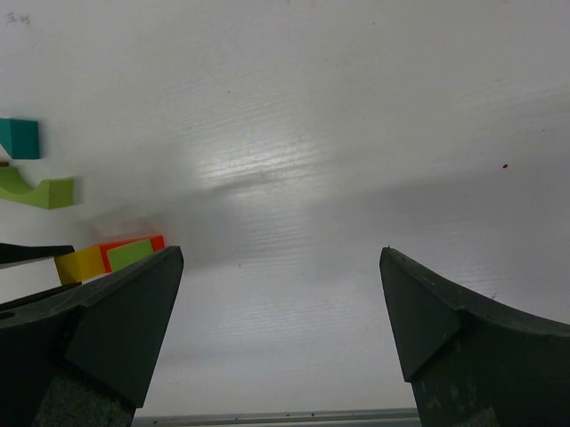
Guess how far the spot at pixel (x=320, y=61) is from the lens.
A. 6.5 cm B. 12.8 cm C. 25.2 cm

C

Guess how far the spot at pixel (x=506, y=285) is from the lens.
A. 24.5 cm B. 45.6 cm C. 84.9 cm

A

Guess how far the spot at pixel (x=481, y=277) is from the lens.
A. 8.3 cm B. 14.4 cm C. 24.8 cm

C

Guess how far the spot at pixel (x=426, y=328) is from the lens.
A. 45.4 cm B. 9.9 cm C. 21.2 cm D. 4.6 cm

B

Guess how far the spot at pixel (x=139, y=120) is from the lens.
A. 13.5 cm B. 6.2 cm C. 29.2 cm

C

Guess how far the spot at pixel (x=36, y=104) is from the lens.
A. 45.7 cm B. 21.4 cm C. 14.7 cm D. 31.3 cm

D

